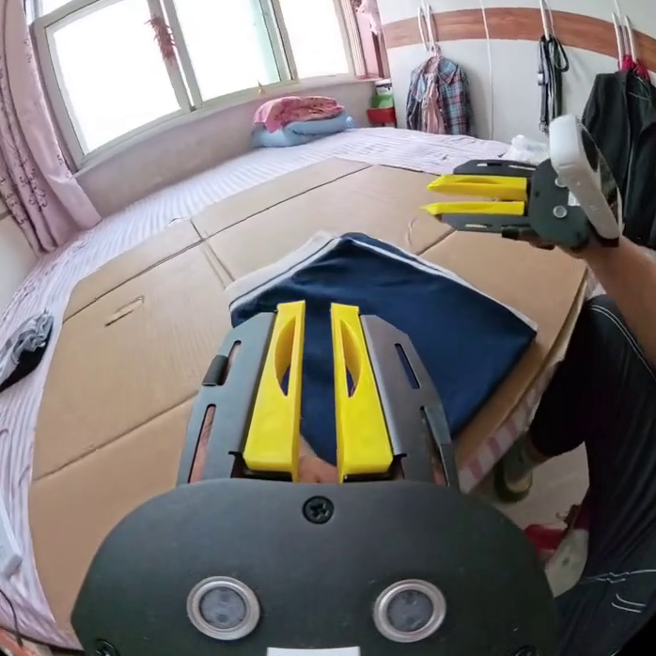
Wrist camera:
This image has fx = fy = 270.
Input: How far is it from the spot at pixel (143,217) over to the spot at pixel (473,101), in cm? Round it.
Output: 250 cm
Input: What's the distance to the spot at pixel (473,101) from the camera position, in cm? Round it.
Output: 143 cm
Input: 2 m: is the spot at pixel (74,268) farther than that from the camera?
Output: Nope
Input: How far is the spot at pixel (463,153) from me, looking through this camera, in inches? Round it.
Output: 38 in
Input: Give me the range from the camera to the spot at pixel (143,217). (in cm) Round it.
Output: 112 cm
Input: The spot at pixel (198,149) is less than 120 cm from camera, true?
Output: Nope
